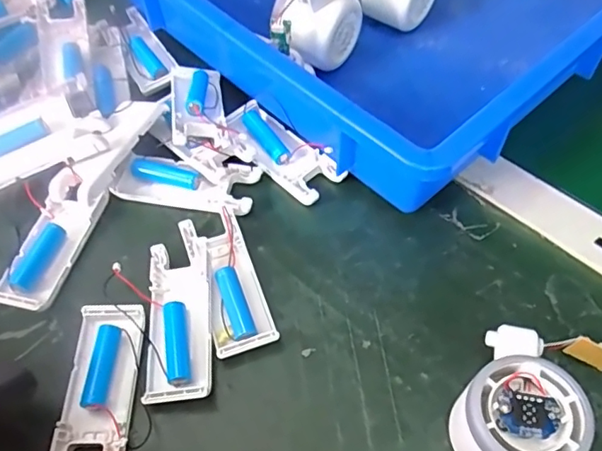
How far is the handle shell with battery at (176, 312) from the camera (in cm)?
33.6
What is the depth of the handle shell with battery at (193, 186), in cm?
38.4
